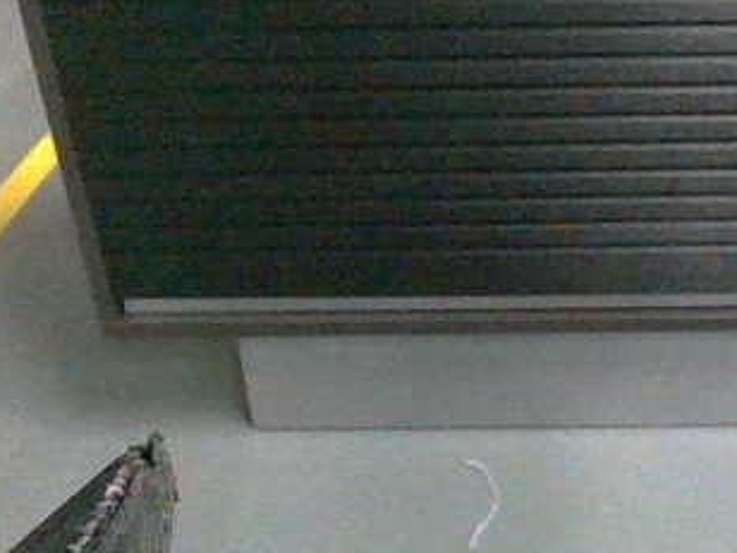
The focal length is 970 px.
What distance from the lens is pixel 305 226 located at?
76.7 centimetres

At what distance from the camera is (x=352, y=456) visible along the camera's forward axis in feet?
2.966

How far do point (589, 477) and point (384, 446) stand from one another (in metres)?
0.193

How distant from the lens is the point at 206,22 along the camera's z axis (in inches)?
26.99

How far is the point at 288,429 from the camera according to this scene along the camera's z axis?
93.9cm

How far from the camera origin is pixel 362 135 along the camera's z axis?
0.719 metres

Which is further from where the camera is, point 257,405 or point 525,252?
point 257,405

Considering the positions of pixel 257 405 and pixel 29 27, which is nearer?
pixel 29 27

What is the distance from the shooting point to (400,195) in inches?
29.23

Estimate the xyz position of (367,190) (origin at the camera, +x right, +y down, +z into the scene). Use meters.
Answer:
(0.001, -0.067, 0.743)

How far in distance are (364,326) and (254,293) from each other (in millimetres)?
95

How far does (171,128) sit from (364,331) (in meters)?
0.226

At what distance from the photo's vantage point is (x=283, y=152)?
2.406ft

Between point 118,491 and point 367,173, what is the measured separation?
651mm

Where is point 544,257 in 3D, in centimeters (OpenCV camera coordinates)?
(14.2, -1.6, 75.8)

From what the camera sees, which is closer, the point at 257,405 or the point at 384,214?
the point at 384,214

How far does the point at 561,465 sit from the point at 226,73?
17.96 inches

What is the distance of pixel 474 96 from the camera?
2.275 feet

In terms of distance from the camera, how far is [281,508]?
33.85 inches

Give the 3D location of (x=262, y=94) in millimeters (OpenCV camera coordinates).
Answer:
(-76, -134, 711)

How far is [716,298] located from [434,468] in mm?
299
